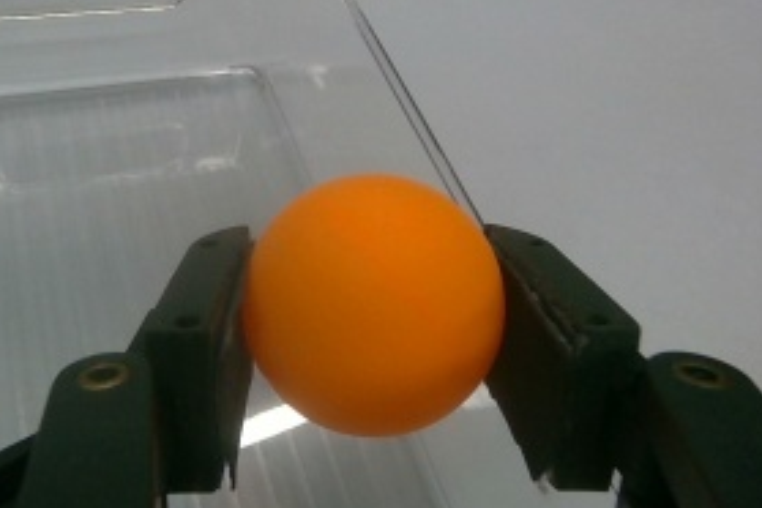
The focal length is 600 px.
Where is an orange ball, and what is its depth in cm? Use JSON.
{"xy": [375, 301], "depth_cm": 7.0}
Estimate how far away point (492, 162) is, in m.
0.264
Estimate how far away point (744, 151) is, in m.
0.302
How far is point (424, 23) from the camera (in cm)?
30.7
